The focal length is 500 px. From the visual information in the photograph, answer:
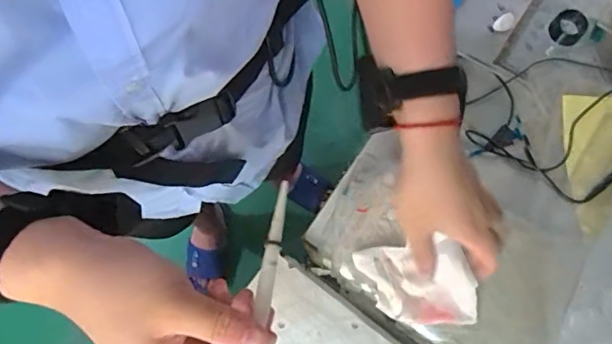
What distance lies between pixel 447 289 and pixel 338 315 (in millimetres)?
124

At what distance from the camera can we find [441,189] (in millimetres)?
410

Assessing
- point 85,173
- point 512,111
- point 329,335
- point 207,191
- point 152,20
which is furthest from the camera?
point 512,111

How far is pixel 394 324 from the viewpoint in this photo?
56.5 cm

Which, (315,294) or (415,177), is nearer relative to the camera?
(415,177)

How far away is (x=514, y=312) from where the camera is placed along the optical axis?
56.9 cm

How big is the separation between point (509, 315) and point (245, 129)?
1.215 ft

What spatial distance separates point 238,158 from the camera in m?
0.469

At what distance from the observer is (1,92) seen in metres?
0.285

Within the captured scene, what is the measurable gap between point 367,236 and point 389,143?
128 mm

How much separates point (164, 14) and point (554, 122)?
0.550 metres

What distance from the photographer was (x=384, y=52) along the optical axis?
0.403m

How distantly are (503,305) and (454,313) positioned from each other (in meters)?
0.068

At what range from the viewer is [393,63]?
400mm

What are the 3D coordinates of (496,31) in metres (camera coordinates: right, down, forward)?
(0.269, -0.197, 0.690)

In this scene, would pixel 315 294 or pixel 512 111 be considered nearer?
pixel 315 294

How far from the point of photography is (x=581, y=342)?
52.8 cm

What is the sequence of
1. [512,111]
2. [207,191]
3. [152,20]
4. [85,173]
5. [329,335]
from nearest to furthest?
[152,20]
[85,173]
[207,191]
[329,335]
[512,111]

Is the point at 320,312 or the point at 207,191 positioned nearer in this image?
the point at 207,191

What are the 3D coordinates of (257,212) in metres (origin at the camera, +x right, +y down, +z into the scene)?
(-0.147, 0.127, 1.591)

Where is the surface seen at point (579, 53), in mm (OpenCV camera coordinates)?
(372, -160, 661)

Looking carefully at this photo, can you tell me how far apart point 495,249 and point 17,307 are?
5.216 ft

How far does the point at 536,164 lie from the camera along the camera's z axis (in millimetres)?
624
